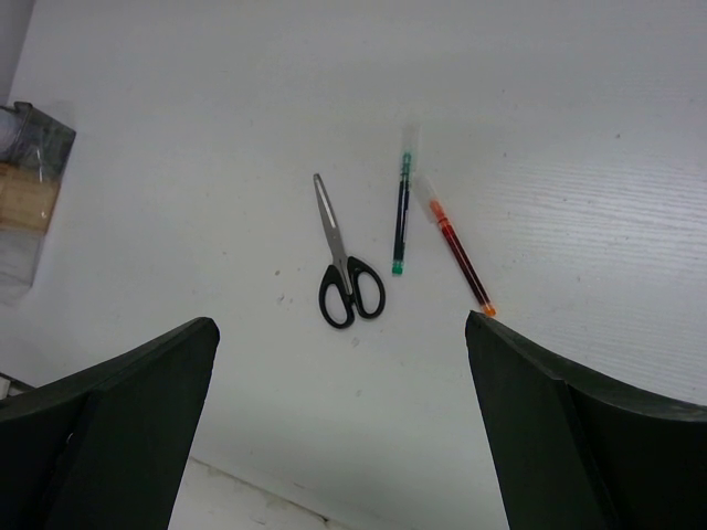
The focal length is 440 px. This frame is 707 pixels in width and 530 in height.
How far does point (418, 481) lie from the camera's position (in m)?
0.36

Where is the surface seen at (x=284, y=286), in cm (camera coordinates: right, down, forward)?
(-7.0, 1.8, 43.3)

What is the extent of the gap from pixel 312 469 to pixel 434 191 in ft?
0.91

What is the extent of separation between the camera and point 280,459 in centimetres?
41.0

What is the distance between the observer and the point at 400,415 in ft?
1.23

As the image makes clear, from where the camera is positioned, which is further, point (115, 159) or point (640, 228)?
point (115, 159)

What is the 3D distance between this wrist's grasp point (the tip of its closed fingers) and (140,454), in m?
0.07

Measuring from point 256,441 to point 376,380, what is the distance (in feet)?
0.45

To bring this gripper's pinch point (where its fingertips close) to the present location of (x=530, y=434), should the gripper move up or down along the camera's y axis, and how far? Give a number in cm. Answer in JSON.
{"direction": "down", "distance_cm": 1.7}

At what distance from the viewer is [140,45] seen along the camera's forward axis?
0.56m

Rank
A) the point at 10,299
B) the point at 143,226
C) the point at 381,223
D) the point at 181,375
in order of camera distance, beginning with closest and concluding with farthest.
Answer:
the point at 181,375
the point at 381,223
the point at 143,226
the point at 10,299

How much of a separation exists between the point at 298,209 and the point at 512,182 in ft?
0.67

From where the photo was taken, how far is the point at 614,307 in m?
0.33

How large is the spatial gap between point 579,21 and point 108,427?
441 mm

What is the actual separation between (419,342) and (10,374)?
54.4 cm

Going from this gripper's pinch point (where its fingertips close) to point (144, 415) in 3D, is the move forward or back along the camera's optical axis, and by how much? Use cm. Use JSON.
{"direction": "back", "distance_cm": 5.1}

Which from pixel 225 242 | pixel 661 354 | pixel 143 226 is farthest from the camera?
pixel 143 226

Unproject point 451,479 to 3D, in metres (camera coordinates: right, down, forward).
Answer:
(0.078, 0.173, 0.353)

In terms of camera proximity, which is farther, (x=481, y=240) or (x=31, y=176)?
(x=31, y=176)

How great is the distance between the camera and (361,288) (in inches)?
15.84

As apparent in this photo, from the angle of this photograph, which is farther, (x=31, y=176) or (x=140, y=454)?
(x=31, y=176)

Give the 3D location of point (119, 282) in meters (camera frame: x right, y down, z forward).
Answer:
(-0.280, 0.017, 0.516)

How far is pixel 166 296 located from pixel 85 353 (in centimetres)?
13.8

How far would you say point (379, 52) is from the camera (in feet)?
1.42

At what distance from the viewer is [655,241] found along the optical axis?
325 millimetres

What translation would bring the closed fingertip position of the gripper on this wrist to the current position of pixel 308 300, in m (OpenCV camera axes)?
(-0.040, 0.012, 0.273)

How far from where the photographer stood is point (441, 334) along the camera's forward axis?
1.222ft
